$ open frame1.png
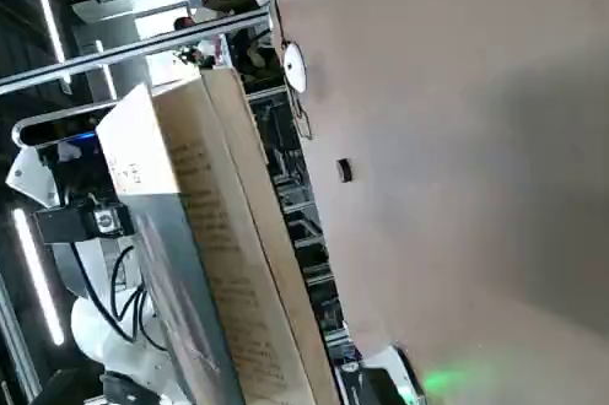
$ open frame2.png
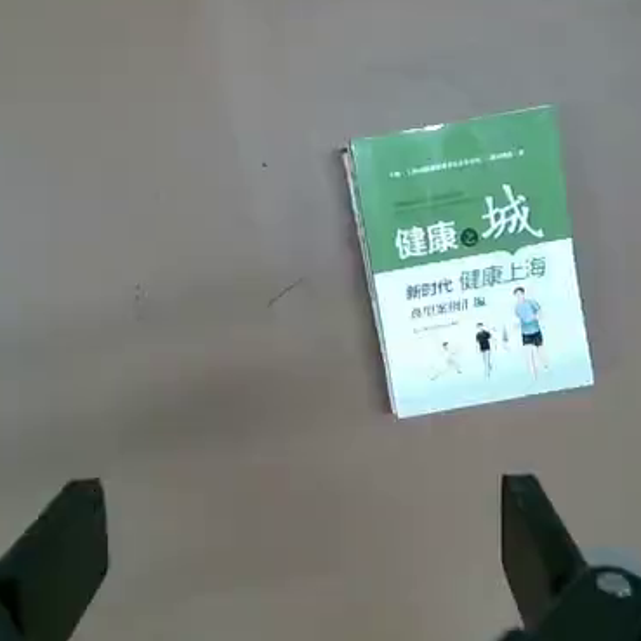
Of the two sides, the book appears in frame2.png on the right.
